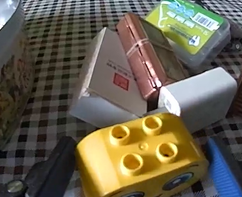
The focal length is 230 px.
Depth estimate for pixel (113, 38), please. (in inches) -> around 6.7 in
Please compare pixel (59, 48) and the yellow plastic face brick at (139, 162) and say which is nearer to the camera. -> the yellow plastic face brick at (139, 162)
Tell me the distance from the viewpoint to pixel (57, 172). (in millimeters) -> around 92 mm
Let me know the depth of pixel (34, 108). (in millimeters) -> around 169 mm
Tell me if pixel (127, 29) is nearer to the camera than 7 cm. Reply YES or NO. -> NO
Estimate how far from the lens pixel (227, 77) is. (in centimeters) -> around 13.5 cm
